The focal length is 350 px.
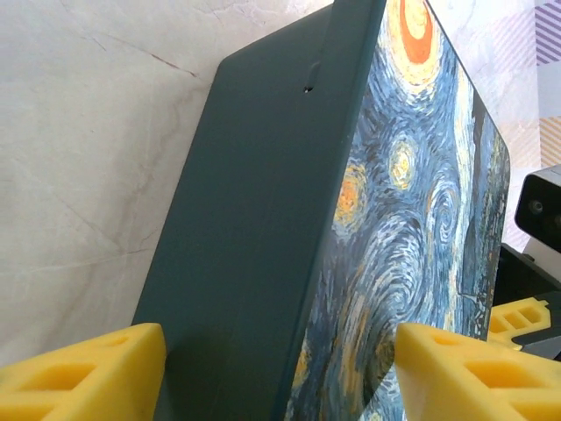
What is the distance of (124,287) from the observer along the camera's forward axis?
117 millimetres

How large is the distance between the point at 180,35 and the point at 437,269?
0.123 m

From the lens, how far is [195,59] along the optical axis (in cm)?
13.2

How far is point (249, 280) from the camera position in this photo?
3.21 inches

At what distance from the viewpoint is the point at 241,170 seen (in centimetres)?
9.9

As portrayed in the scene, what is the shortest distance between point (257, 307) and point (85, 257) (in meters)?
0.065

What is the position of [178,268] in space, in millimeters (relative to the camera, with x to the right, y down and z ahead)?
(-30, 18, 106)

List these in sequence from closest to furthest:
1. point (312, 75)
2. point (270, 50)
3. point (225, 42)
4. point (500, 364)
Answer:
point (500, 364)
point (312, 75)
point (270, 50)
point (225, 42)

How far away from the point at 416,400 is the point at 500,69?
0.440 metres

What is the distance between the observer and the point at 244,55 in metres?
0.123

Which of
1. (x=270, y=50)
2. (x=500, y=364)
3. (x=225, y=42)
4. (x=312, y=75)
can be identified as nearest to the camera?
(x=500, y=364)

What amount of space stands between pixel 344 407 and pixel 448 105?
9.4 cm

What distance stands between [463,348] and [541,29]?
0.684 metres

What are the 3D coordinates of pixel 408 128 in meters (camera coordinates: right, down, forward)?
(0.036, -0.023, 0.093)

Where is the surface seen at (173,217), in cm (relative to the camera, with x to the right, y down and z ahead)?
(-3.6, 0.2, 12.0)

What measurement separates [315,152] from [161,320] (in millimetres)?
68

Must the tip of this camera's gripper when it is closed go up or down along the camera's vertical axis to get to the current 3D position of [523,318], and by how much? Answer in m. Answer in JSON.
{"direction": "down", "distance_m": 0.023}

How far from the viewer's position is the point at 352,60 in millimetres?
81

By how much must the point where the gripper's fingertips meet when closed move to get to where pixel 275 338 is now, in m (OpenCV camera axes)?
(-0.001, -0.009, -0.022)

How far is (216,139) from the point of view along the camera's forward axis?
11.6 centimetres

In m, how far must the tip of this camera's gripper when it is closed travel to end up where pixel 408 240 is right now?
0.046

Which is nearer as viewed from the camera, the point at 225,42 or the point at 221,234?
the point at 221,234

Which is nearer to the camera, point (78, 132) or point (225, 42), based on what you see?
point (78, 132)

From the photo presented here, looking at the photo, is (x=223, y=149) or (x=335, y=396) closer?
(x=335, y=396)

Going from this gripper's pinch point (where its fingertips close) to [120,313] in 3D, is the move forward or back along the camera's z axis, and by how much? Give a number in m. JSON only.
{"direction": "forward", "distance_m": 0.024}

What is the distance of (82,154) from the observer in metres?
0.107

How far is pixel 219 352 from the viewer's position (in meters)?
0.081
